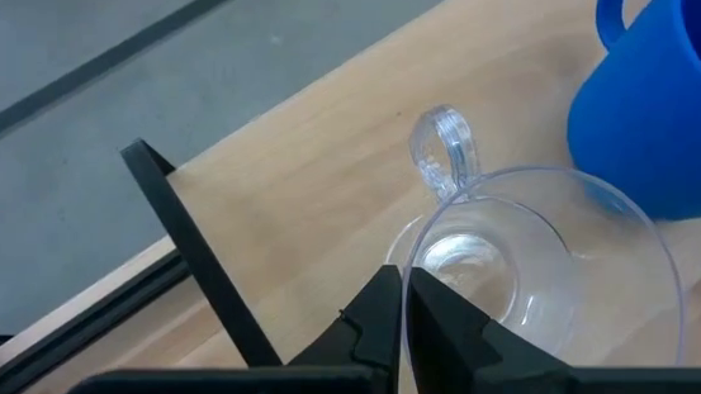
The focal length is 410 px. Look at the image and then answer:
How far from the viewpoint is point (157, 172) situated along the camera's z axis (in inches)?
7.57

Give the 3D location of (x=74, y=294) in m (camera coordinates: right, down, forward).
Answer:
(-0.725, 0.257, 1.085)

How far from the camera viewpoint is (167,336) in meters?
0.336

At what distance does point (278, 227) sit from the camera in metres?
0.208

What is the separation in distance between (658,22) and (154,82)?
1.404 m

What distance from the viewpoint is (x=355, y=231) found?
20.5 centimetres

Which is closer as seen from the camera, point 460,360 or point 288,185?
point 460,360

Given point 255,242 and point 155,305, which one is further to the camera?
point 155,305

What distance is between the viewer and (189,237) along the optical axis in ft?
0.604

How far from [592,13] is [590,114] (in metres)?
0.102

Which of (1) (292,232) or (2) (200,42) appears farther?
(2) (200,42)

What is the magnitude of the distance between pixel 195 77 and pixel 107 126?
11.76 inches

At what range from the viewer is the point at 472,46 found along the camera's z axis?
238 millimetres

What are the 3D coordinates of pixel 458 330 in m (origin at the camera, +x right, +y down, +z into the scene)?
(0.018, 0.023, 0.068)

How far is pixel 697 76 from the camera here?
0.121 meters

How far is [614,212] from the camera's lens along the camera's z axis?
19.8cm

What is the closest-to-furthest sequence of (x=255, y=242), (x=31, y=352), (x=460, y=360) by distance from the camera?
(x=460, y=360), (x=255, y=242), (x=31, y=352)

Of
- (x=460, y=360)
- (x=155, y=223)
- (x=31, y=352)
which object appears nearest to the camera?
(x=460, y=360)

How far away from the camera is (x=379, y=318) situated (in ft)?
0.240

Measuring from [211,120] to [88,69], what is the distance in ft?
1.480

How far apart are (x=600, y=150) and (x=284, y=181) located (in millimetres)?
150

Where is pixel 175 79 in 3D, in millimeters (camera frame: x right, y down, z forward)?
(-545, -367, 1308)

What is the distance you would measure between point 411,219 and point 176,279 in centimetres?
22.8
